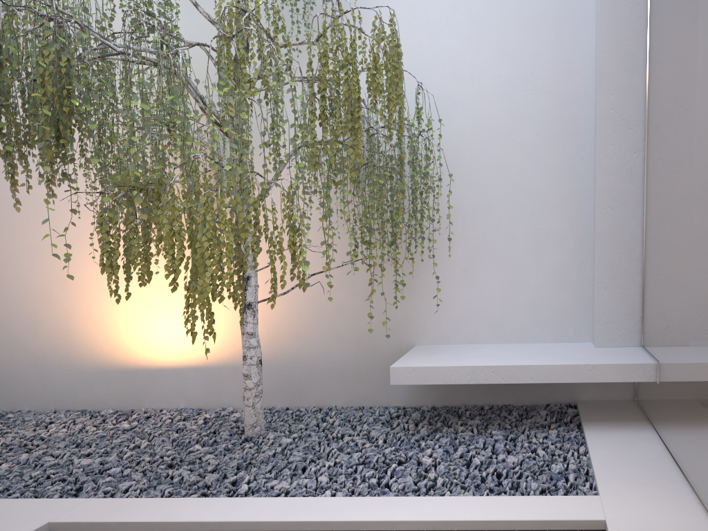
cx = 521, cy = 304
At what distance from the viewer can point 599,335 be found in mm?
3617

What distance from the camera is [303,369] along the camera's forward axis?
3899mm

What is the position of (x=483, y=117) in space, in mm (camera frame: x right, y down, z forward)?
(-239, -1187, 3692)

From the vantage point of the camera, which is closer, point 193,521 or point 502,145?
point 193,521

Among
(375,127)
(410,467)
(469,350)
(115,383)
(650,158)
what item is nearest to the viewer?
(410,467)

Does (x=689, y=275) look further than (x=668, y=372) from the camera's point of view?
No

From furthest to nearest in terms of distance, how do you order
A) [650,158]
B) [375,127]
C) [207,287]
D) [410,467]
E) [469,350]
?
[469,350]
[650,158]
[375,127]
[410,467]
[207,287]

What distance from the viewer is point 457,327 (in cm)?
383

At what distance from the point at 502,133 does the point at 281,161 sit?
154 centimetres

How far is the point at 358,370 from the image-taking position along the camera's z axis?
12.7 ft

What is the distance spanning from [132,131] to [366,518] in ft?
5.83

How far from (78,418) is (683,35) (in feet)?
14.0

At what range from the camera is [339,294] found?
3.84 m

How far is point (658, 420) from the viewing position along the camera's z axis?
311 cm

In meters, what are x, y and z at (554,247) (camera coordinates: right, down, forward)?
(0.23, -0.37, 3.76)

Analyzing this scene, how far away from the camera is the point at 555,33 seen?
3624 millimetres

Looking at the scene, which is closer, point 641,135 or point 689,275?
point 689,275

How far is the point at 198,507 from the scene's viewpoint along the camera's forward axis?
2.36m

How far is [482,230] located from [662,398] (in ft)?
5.17

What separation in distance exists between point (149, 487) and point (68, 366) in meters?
1.92

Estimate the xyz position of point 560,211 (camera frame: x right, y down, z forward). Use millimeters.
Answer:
(263, -597, 3734)

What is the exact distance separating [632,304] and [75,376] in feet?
12.3

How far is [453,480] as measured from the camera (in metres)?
2.63
